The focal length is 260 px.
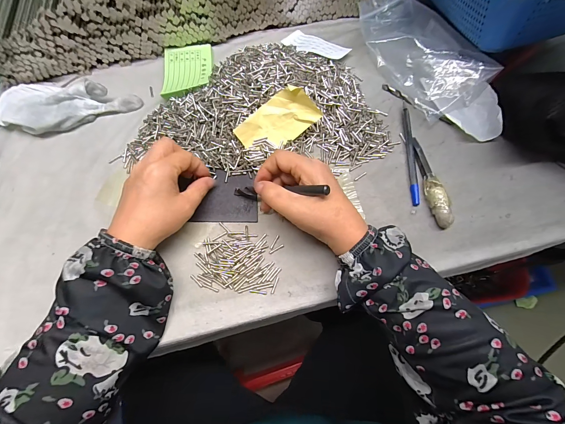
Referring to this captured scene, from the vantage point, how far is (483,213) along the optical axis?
0.292 metres

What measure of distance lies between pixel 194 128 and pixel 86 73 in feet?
0.670

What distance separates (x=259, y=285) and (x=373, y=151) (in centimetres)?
20.7

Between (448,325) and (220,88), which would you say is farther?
(220,88)

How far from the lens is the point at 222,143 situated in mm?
315

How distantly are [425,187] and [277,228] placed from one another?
0.174 metres

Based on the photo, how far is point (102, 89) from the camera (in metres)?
0.331

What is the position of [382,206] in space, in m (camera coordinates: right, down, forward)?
(0.115, -0.006, 0.298)

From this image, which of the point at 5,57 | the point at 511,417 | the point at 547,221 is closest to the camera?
the point at 511,417

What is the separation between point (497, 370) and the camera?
0.189 meters

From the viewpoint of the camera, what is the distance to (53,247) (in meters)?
0.289

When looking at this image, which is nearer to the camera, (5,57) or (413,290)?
(413,290)

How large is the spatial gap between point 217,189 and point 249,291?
12.4cm

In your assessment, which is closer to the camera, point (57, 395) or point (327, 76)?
point (57, 395)

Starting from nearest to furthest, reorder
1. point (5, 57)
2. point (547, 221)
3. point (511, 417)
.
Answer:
point (511, 417) < point (547, 221) < point (5, 57)

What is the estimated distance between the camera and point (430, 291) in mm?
214

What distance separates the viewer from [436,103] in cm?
33.2

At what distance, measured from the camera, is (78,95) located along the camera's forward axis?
0.332 m

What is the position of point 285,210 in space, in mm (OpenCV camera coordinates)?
(3, -1, 235)

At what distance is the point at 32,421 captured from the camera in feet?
0.615

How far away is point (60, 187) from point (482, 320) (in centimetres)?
44.8

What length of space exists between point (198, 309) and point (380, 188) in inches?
9.44

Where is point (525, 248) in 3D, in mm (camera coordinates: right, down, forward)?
(259, 39, 279)
